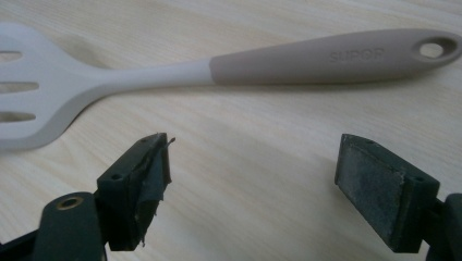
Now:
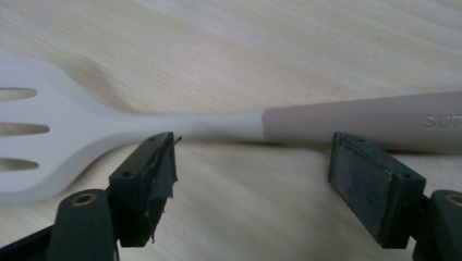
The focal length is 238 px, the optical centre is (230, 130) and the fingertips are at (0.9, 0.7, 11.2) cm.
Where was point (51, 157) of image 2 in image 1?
[44, 108]
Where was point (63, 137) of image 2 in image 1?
[52, 92]
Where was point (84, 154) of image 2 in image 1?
[72, 106]
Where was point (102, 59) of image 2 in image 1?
[89, 34]
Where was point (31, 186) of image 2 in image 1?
[31, 134]
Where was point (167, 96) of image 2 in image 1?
[142, 54]
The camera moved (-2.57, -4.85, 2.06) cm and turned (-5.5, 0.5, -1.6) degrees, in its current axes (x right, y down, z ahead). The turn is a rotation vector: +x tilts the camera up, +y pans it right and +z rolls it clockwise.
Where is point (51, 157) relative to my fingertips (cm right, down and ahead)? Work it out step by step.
Match in image 1: (44, 108)
Lens distortion: small
With the camera's turn undone = (44, 108) rotated by (5.5, -0.5, 1.6) degrees = (39, 79)
Disparity in y = 79 - 157 = -78 px
Pixels from centre = 79 - 130 = -51 px
Depth = (focal length · move down - pixels from centre · move ahead) / disparity = (238 · (-4.85) - (-51) · 2.06) / (-78) = (-1154.3 - (-105.06)) / (-78) = -1049.24 / (-78) = 13.5 cm
Right of the camera = (x - centre x) · depth / focal length = (51 - 230) · 13.5 / 238 = -10.2 cm
Down from the camera = (y - centre y) · depth / focal length = (157 - 130) · 13.5 / 238 = 1.5 cm
From the fingertips = (right, down, depth) - fingertips = (-10.2, 1.5, 13.5) - (0.9, 0.7, 11.2) = (-11.1, 0.8, 2.3) cm
Between the fingers? no
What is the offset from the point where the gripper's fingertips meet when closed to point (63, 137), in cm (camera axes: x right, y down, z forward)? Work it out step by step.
Match in image 1: (52, 92)
Lens distortion: small
With the camera's turn undone = (52, 92) rotated by (5.5, -0.5, 1.6) degrees = (46, 63)
Disparity in y = 63 - 137 = -74 px
Pixels from centre = 63 - 130 = -67 px
Depth = (focal length · move down - pixels from centre · move ahead) / disparity = (238 · (-4.85) - (-67) · 2.06) / (-74) = (-1154.3 - (-138.02)) / (-74) = -1016.28 / (-74) = 13.7 cm
Right of the camera ≈ -9.8 cm
Down from the camera ≈ 0.4 cm
From the fingertips = (right, down, depth) - fingertips = (-9.8, 0.4, 13.7) - (0.9, 0.7, 11.2) = (-10.7, -0.3, 2.5) cm
Between the fingers? no
